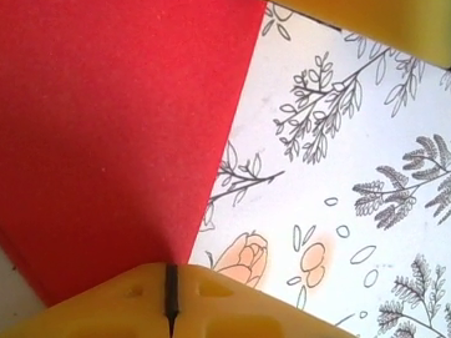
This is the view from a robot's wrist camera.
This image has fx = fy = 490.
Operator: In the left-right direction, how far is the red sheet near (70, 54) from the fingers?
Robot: Close to 1.5 centimetres left.
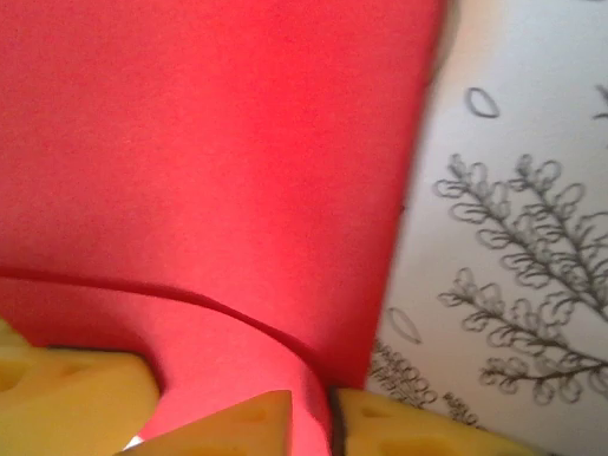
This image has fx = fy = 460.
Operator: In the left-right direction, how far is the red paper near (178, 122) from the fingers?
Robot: Close to 2.5 centimetres left.
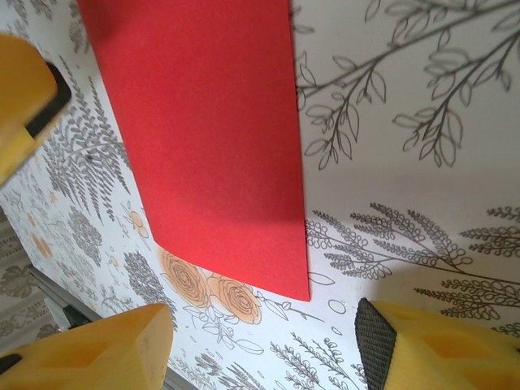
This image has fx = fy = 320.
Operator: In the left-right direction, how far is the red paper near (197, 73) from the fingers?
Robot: Close to 2.2 centimetres left.
